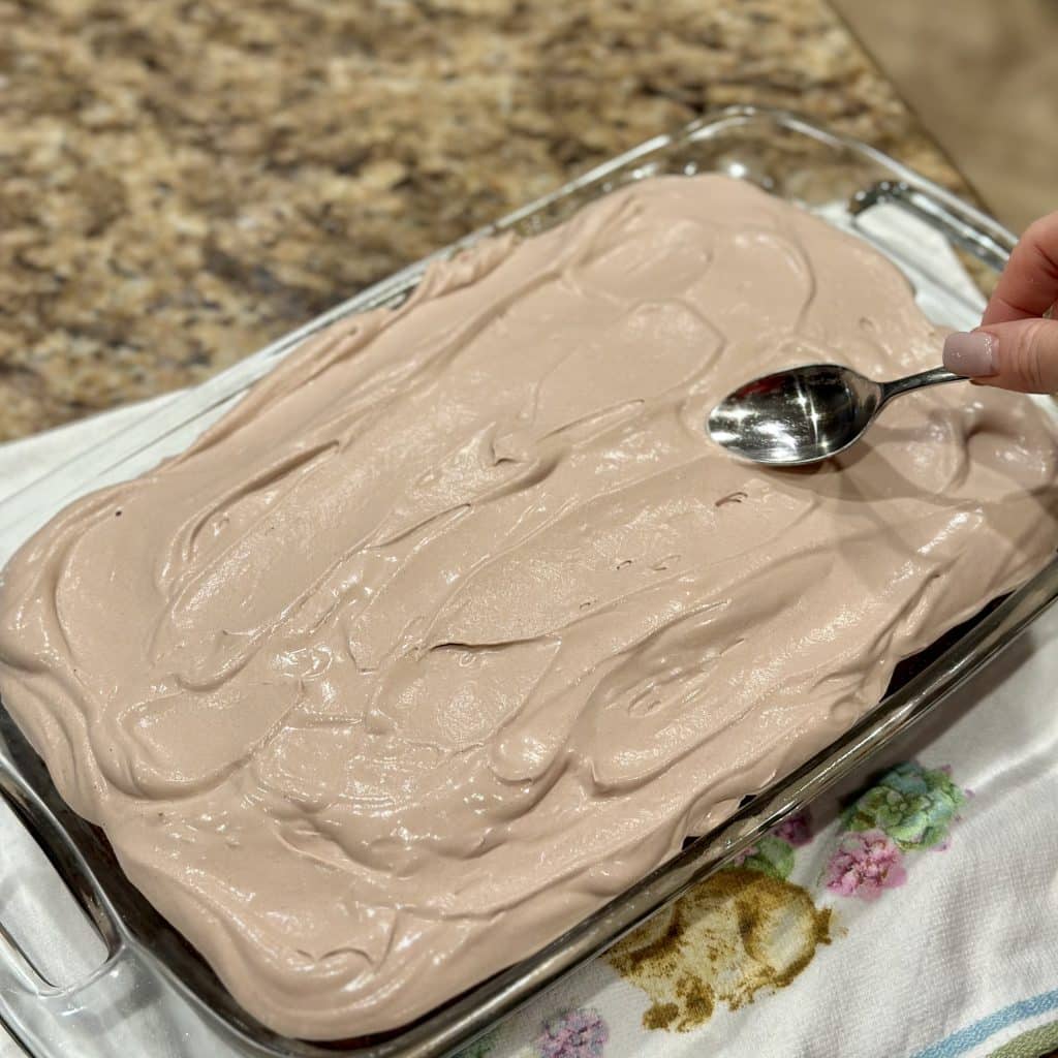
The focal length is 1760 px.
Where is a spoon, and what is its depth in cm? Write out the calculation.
Pixel: (807, 412)
Edge pixels: (710, 434), (964, 377)
Apparent span = sqrt((964 - 710)^2 + (434 - 377)^2) = 260 px
Real span ≈ 9.6 cm
Depth = focal length * real span / apparent span = 1760 * 9.6 / 260 = 65.0 cm
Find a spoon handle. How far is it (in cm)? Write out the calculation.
Pixel: (919, 382)
Edge pixels: (881, 392), (964, 375)
Apparent span = sqrt((964 - 881)^2 + (392 - 375)^2) = 85 px
Real span ≈ 3.0 cm
Depth = focal length * real span / apparent span = 1760 * 3.0 / 85 = 62.1 cm
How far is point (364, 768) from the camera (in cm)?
59.2
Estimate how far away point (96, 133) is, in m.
0.856
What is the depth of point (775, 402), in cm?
65.8
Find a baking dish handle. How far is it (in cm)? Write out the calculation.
Pixel: (943, 218)
Edge pixels: (866, 188), (1012, 248)
Apparent span = sqrt((1012 - 866)^2 + (248 - 188)^2) = 158 px
Real span ≈ 6.8 cm
Depth = focal length * real span / apparent span = 1760 * 6.8 / 158 = 75.7 cm
